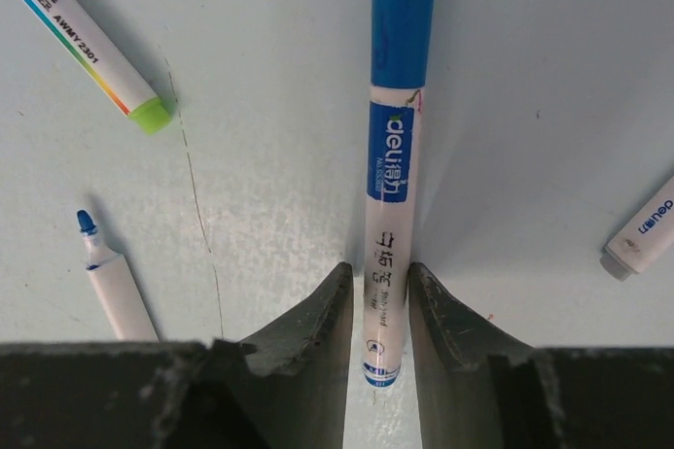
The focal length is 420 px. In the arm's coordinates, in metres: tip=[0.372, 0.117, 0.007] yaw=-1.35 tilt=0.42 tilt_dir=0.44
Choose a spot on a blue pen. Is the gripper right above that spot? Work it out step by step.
Blue pen: pixel (405, 88)
Where the gripper would land: (379, 270)
Error right in the picture ≈ 0.008 m
Error up in the picture ≈ 0.065 m
Picture right, in the arm's axes = (cos(yaw), sin(yaw)) = (cos(-1.35), sin(-1.35)) = (0.219, -0.976)
Picture up, in the arm's axes = (-sin(yaw), cos(yaw)) = (0.976, 0.219)
Move = error right × picture right + error up × picture up = 0.008 × (0.219, -0.976) + 0.065 × (0.976, 0.219) = (0.065, 0.006) m
Target = tip + move = (0.372, 0.117) + (0.065, 0.006) = (0.437, 0.123) m
Length of the move = √(0.065² + 0.006²) = 0.065 m
Lined up (within 0.02 m)? 0.065 ≥ 0.02, so no
